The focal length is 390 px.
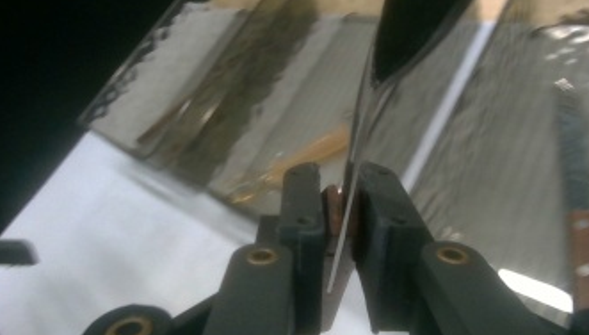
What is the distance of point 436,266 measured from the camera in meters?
0.065

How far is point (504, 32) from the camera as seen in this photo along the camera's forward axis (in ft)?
0.856

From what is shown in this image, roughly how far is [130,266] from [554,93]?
1.326ft

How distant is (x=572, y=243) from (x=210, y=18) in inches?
18.70

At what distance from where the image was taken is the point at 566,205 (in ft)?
0.787

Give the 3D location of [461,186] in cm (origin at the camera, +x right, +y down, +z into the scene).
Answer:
(11.8, 1.3, 27.1)

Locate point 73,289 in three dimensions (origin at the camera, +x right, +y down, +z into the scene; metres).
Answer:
(-0.233, 0.129, 0.411)

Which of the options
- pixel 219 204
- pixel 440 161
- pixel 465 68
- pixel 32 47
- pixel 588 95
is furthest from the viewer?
pixel 32 47

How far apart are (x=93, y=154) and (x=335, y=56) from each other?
352 millimetres

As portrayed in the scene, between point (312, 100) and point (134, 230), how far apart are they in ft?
0.765

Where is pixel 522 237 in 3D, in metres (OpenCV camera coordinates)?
(0.145, 0.045, 0.243)

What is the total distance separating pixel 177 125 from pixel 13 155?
41.9 cm

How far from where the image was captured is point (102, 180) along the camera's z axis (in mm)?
486

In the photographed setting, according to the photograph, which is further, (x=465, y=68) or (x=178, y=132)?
(x=178, y=132)

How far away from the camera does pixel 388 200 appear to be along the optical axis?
3.32 inches

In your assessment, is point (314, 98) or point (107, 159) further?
point (107, 159)

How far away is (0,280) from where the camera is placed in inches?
18.76

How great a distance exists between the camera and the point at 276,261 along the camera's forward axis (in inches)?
2.70

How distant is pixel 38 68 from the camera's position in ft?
1.892

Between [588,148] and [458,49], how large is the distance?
125mm

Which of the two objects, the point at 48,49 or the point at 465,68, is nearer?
the point at 465,68

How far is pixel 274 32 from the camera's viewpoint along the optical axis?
1.299ft

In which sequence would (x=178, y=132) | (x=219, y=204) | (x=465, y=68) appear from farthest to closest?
(x=219, y=204), (x=178, y=132), (x=465, y=68)
